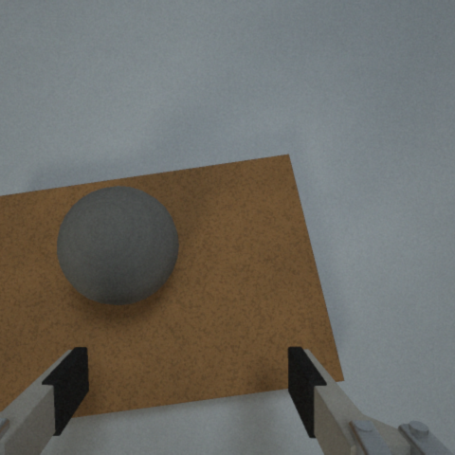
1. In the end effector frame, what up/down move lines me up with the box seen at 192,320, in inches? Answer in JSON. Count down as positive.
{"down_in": -0.2}
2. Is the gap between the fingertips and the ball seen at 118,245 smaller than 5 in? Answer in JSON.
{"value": true}
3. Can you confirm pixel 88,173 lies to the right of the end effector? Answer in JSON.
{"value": false}
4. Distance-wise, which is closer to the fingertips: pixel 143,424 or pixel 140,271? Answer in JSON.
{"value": "pixel 140,271"}
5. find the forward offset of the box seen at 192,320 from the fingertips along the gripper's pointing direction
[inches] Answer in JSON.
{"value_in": 2.0}
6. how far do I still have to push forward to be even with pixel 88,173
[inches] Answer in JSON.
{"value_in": 4.5}
